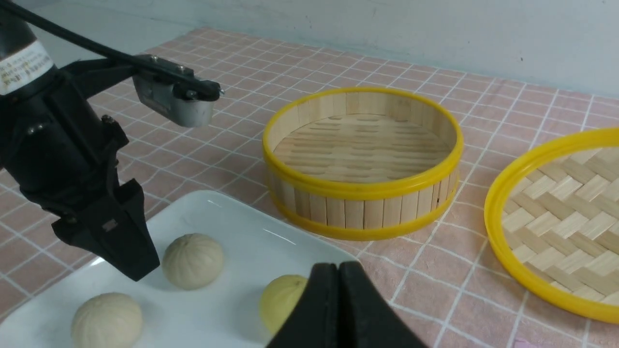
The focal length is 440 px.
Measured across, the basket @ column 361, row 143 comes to 20 centimeters.
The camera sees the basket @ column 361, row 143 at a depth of 56 centimeters.
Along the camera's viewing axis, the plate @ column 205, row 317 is 38 centimeters out.
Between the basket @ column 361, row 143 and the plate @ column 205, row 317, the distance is 29 centimeters.
